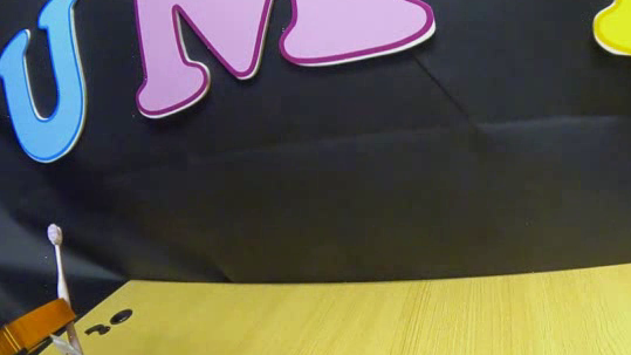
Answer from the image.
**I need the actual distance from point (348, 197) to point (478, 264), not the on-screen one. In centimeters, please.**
~19.0 centimeters

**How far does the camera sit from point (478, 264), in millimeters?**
~426 millimeters

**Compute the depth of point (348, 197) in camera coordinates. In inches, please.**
~17.3 inches

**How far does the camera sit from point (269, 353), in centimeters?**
~42.2 centimeters

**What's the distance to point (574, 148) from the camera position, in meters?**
~0.313 meters

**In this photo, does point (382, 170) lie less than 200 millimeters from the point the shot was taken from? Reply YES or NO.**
NO

